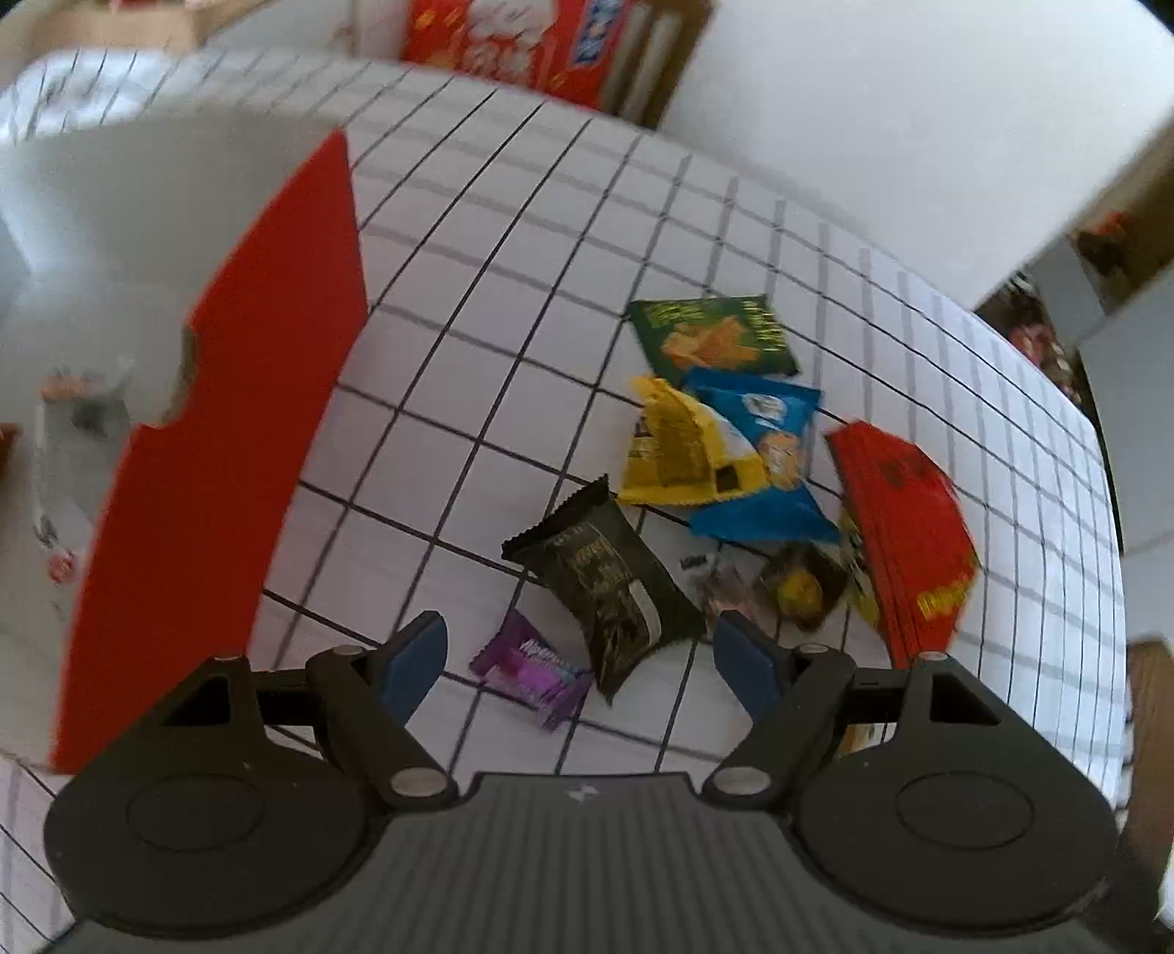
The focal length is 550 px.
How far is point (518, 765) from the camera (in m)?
0.185
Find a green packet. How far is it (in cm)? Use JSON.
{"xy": [695, 332], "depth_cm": 26.0}
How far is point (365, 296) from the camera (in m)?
0.223
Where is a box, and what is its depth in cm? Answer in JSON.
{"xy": [189, 253], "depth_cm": 19.5}
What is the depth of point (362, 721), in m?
0.070
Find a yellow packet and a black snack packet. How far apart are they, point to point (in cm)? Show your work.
Yellow packet: pixel (687, 455), depth ≈ 21.3 cm
Black snack packet: pixel (585, 551), depth ≈ 19.0 cm
Gap across the image ≈ 5.3 cm
Depth gap = 21.3 - 19.0 = 2.3 cm
Straight-line distance = √(gap across the image² + depth gap²) = √(5.3² + 2.3²) = 5.8 cm
